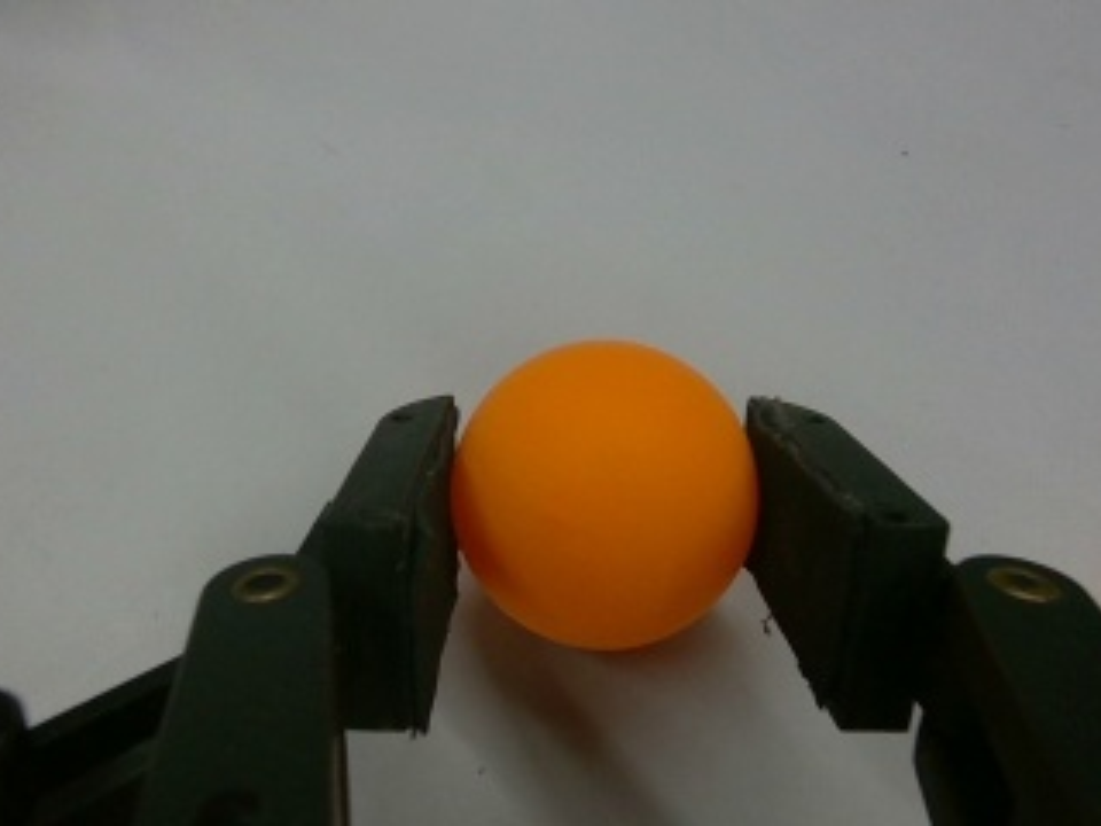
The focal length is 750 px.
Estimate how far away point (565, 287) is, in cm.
14.9
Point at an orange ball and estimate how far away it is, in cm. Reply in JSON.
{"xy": [603, 459], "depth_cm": 7.0}
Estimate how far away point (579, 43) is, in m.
0.191
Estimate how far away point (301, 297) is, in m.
0.143
